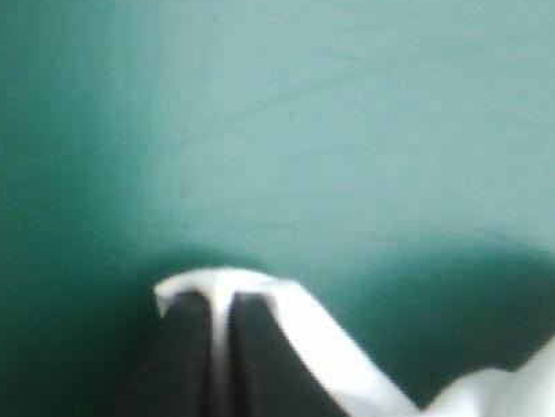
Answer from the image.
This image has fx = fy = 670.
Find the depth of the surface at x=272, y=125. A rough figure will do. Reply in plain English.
The distance from the camera to the surface at x=272, y=125 is 14 cm.

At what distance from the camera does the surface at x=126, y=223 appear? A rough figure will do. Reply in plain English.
Along the camera's viewing axis, the surface at x=126, y=223 is 13 cm out.

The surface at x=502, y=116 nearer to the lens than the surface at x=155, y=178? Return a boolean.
False

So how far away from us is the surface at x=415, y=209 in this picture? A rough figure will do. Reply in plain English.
In this image, the depth of the surface at x=415, y=209 is roughly 15 cm.

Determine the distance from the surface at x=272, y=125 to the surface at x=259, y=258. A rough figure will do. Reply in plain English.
A straight line from the surface at x=272, y=125 to the surface at x=259, y=258 would be 3 cm long.

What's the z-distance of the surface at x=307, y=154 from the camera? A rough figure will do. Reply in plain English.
The estimated depth of the surface at x=307, y=154 from the camera is 14 cm.

